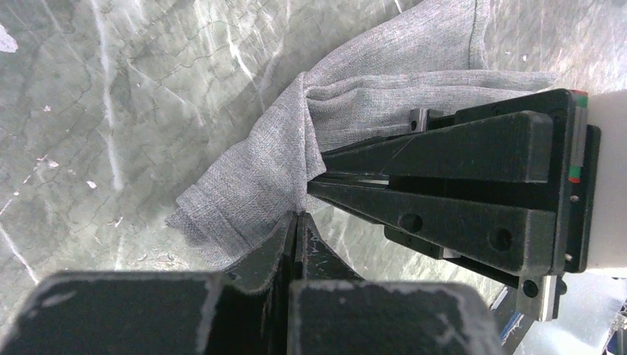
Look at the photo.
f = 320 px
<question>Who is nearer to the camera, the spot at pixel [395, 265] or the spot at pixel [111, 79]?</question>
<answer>The nearer one is the spot at pixel [111, 79].</answer>
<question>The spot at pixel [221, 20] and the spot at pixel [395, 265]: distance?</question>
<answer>roughly 0.216 metres</answer>
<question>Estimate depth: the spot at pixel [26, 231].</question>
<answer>0.132 metres.</answer>
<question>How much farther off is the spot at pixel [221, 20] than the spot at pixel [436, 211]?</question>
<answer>About 0.033 metres further away.</answer>
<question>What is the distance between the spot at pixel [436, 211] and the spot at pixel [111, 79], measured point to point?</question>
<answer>It's about 0.145 metres.</answer>
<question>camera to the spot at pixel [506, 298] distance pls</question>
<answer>That's 0.384 metres.</answer>
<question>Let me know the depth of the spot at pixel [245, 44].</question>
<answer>The spot at pixel [245, 44] sits about 0.161 metres away.</answer>
